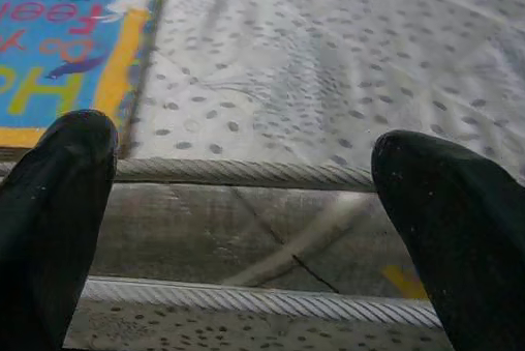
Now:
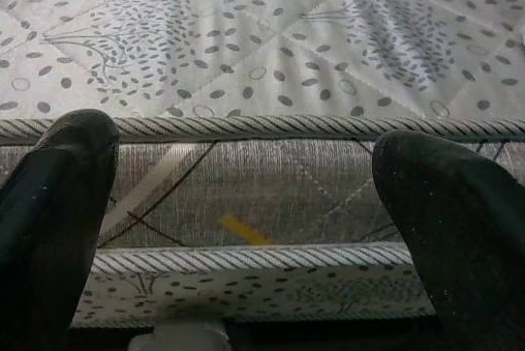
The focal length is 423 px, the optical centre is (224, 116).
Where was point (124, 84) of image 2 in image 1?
[286, 130]
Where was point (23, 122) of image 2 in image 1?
[202, 162]
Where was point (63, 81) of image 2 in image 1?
[230, 124]
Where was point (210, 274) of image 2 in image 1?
[351, 324]
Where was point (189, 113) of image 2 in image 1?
[353, 162]
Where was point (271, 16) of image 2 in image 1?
[418, 69]
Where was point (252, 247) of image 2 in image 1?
[408, 302]
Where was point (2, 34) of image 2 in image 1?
[167, 79]
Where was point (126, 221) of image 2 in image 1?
[289, 263]
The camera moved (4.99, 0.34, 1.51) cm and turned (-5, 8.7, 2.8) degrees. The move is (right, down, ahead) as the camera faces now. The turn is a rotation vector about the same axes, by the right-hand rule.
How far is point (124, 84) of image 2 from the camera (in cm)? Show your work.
Match in image 1: (286, 130)
Lens distortion: small
Without the rotation = (286, 130) rotated by (5, -8.7, -2.8) degrees = (221, 92)
Shift in x = 221 - 124 = 97 px
Pixels from centre = 221 - 224 = -3 px
Depth = (focal length * move right - pixels from centre * move ahead) / shift = (423 * 4.99 - (-3) * 1.51) / 97 = (2110.77 - (-4.53)) / 97 = 2115.3 / 97 = 21.8 cm
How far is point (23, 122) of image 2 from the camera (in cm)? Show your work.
Match in image 1: (202, 162)
Lens distortion: small
Without the rotation = (202, 162) rotated by (5, -8.7, -2.8) degrees = (138, 128)
Shift in x = 138 - 23 = 115 px
Pixels from centre = 138 - 224 = -86 px
Depth = (focal length * move right - pixels from centre * move ahead) / shift = (423 * 4.99 - (-86) * 1.51) / 115 = (2110.77 - (-129.86)) / 115 = 2240.63 / 115 = 19.5 cm
